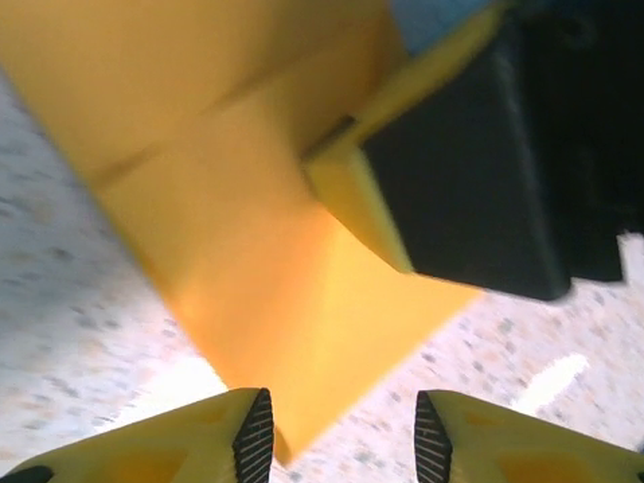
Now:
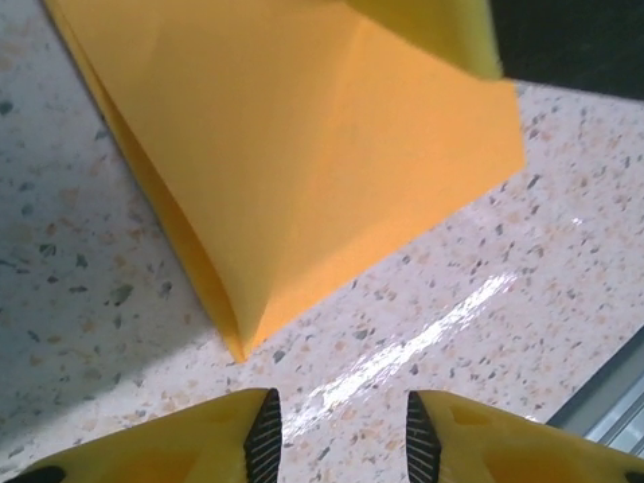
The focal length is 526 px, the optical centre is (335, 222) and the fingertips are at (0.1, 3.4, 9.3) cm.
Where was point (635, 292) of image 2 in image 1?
[631, 409]
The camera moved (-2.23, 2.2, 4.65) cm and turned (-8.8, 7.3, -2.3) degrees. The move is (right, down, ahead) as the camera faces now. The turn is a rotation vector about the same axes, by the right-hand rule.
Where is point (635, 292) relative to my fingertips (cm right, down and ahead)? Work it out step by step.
In image 1: (631, 409)
Lens distortion: small
With the camera's turn undone = (631, 409) rotated by (8.8, -7.3, 2.3) degrees = (533, 323)
Disparity in x = 533 - 635 = -102 px
Pixels from centre = 533 - 335 = 198 px
Depth = (focal length * move right - pixels from centre * move ahead) / disparity = (526 * (-2.23) - 198 * 4.65) / (-102) = (-1172.98 - 920.7) / (-102) = -2093.68 / (-102) = 20.5 cm
Right of the camera = (x - centre x) * depth / focal length = (635 - 335) * 20.5 / 526 = 11.7 cm
Down from the camera = (y - centre y) * depth / focal length = (292 - 222) * 20.5 / 526 = 2.7 cm
Offset = (right, down, depth) - fingertips = (11.7, 2.7, 20.5) - (0.1, 3.4, 9.3) = (11.6, -0.7, 11.2) cm
If I closed now, would that point be between the fingertips? no
